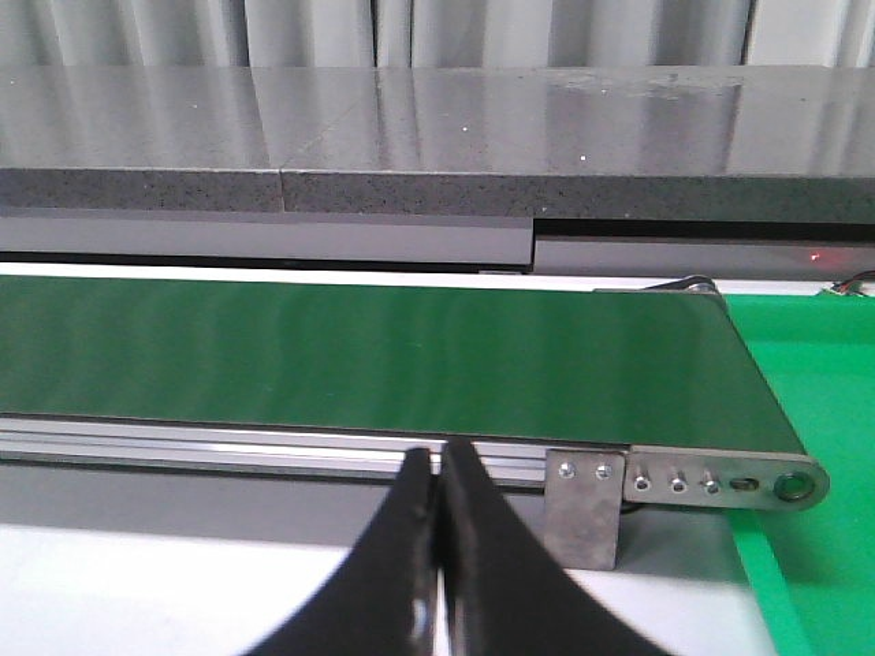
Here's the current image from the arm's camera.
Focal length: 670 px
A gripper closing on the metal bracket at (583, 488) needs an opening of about 3.2 cm.
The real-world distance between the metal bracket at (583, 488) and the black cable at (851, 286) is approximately 37.4 cm.
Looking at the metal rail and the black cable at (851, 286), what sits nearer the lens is the metal rail.
